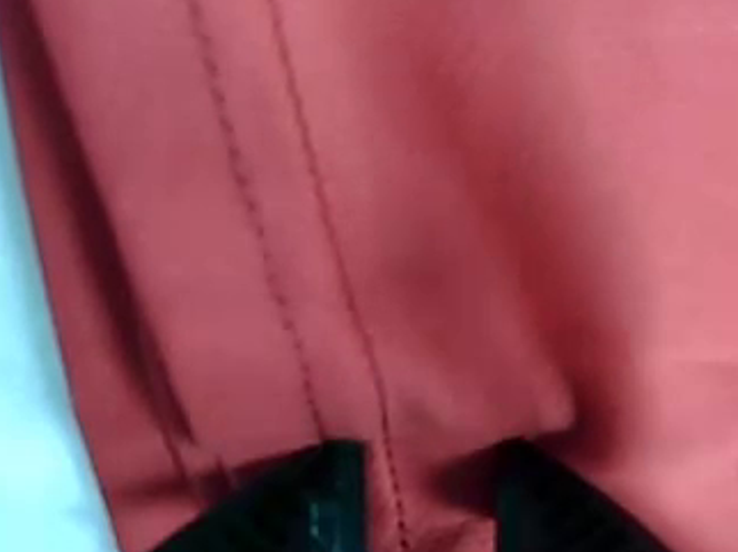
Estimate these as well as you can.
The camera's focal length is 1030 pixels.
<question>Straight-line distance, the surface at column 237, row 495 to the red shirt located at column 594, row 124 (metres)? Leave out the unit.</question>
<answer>0.06</answer>
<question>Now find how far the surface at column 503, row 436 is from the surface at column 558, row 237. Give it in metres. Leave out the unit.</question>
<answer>0.03</answer>
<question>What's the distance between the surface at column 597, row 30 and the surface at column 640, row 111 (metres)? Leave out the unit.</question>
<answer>0.01</answer>
